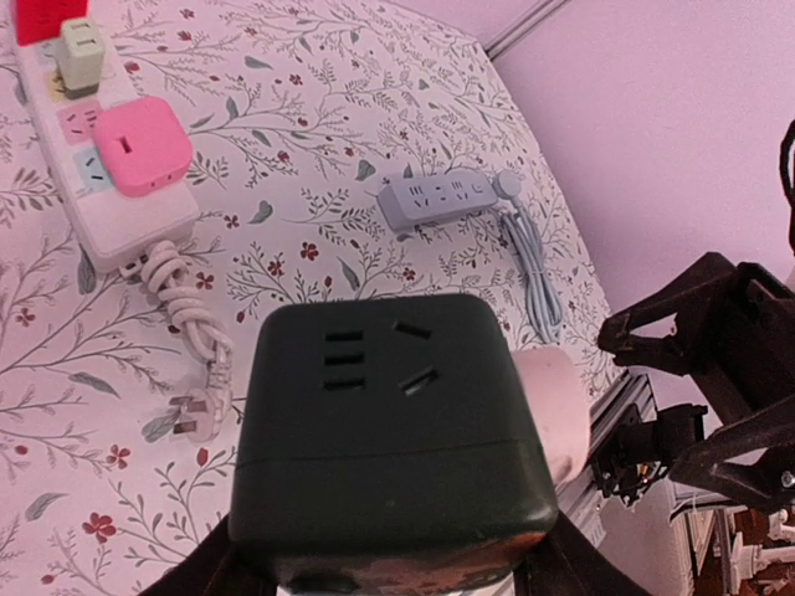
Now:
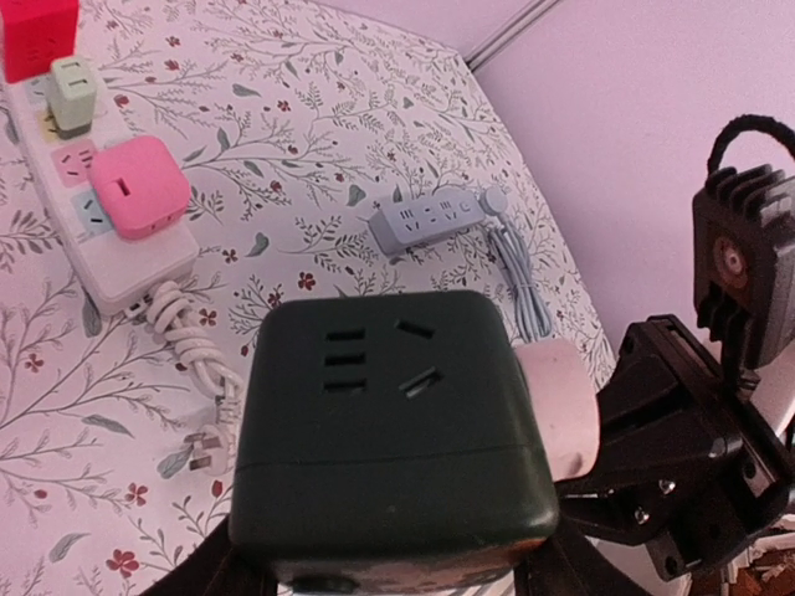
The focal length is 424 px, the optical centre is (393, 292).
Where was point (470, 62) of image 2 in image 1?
[489, 51]
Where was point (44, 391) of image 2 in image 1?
[32, 346]
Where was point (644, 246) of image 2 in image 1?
[660, 241]
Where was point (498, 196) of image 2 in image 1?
[512, 181]
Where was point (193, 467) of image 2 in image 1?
[177, 431]
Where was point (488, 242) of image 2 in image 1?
[501, 227]
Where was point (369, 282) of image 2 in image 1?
[374, 257]
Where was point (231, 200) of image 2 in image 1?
[236, 167]
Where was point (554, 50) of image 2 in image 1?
[574, 40]
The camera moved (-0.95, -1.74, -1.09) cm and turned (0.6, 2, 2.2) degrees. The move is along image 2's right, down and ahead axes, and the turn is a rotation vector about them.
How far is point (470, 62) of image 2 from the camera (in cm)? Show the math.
In image 1: (489, 51)
Lens distortion: too large to triangulate
Estimated depth ≈ 82.0 cm
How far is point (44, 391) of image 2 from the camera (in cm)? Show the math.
In image 1: (32, 346)
Lens distortion: too large to triangulate
Estimated depth ≈ 19.3 cm
